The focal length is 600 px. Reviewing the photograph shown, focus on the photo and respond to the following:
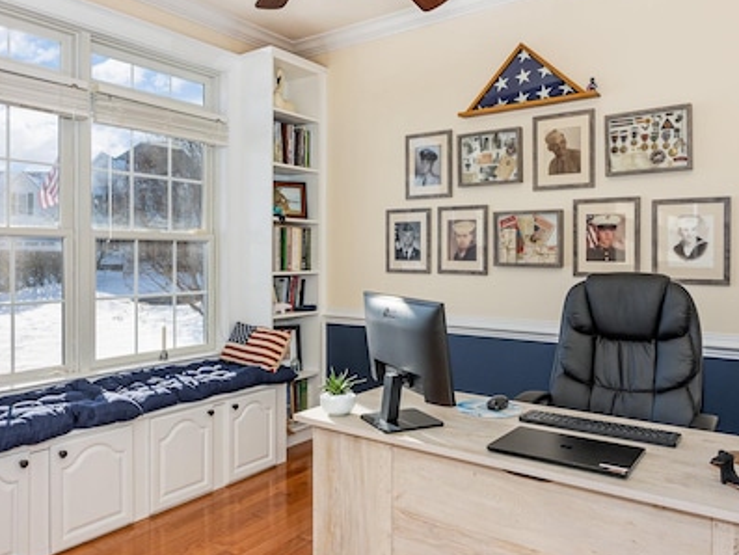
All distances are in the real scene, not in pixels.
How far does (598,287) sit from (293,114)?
2.30 meters

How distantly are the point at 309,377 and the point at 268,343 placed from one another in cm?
64

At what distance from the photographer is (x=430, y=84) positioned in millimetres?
3626

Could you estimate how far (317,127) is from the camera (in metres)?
4.10

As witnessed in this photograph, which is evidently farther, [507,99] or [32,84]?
[507,99]

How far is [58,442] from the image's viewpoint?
259 cm

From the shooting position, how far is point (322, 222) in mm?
4125

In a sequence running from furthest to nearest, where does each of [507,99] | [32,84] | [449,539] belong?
[507,99] > [32,84] > [449,539]

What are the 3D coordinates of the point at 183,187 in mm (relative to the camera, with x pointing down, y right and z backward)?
(-556, -1139, -3628)

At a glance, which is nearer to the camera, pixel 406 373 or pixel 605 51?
pixel 406 373

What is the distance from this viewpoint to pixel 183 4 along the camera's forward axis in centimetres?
343

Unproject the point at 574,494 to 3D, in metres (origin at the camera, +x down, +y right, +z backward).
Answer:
(0.55, 0.52, -1.56)

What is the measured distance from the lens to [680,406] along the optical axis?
2.21 metres

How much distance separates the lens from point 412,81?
12.1 ft

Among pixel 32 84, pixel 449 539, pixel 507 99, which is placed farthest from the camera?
pixel 507 99

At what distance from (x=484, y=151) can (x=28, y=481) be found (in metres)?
2.76

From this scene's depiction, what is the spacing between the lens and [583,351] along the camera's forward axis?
7.96ft

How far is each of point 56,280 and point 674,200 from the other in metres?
3.08

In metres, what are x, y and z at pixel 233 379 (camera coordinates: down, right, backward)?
(0.55, -0.75, -3.31)

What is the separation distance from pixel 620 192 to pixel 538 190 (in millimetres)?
425

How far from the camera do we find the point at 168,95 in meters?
3.54

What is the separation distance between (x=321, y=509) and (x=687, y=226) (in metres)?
2.12

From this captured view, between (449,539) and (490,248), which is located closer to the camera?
(449,539)
